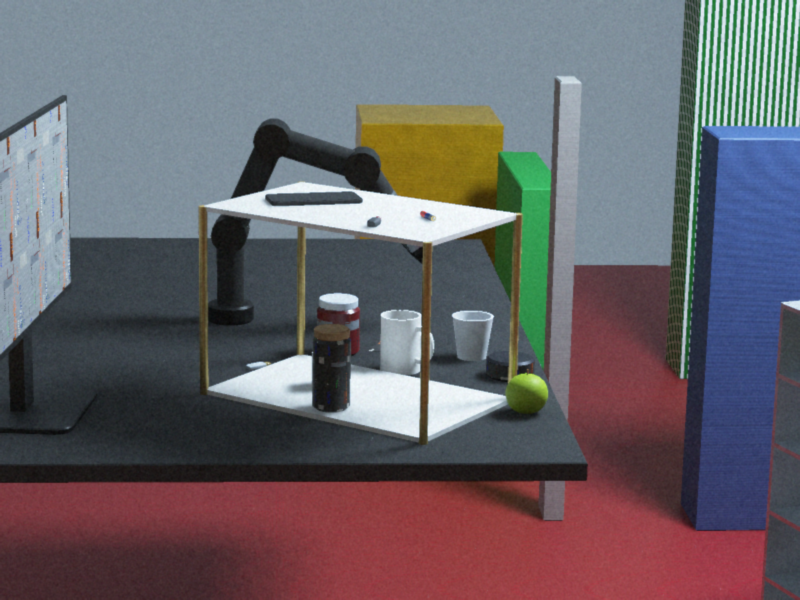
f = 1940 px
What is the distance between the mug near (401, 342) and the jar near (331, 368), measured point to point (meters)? 0.28 m.
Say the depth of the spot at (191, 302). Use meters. 3.87 m.
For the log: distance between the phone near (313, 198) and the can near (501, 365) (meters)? 0.45 m.
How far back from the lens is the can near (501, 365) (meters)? 3.36 m.
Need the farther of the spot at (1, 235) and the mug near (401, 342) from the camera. The mug near (401, 342).
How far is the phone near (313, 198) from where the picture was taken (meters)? 3.23 m.
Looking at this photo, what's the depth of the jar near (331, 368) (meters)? 3.13 m.
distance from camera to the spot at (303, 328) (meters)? 3.47 m.
